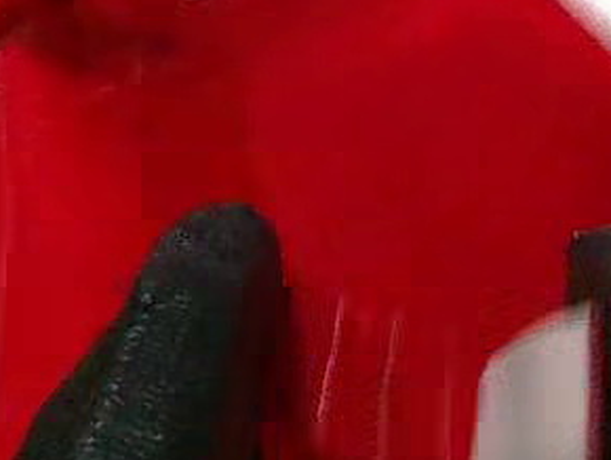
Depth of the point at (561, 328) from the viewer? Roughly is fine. 8 cm
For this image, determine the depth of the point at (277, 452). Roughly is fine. 9 cm
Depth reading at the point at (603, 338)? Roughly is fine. 8 cm
